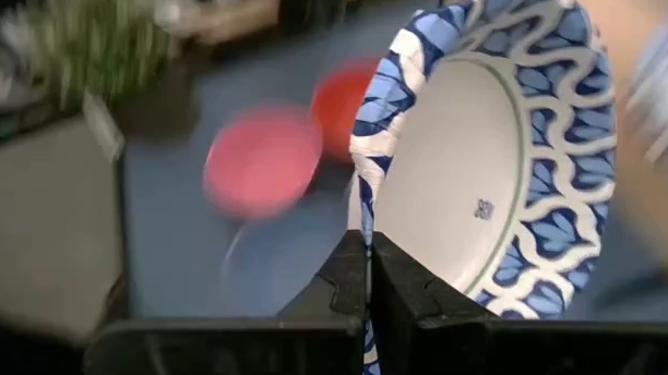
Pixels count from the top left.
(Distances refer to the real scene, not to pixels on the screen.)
| direct distance point (604, 292)–point (294, 37) | 0.67 m |
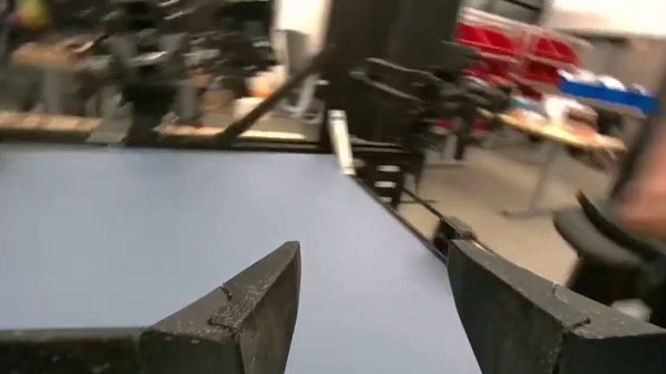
| direct distance point (460, 72)–point (391, 226) | 0.31 m |
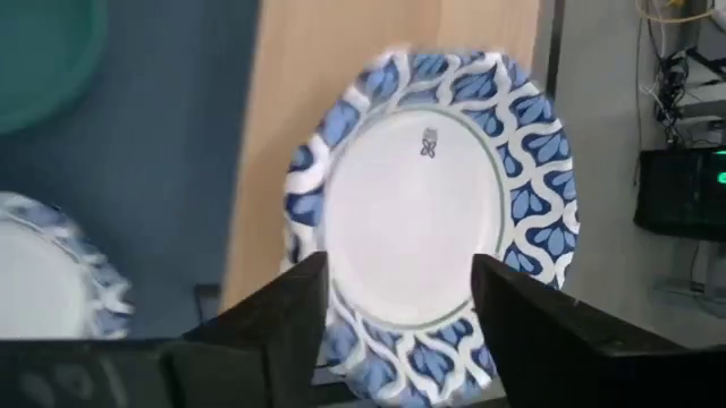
| direct distance point (123, 92)–point (92, 261) | 0.14 m |
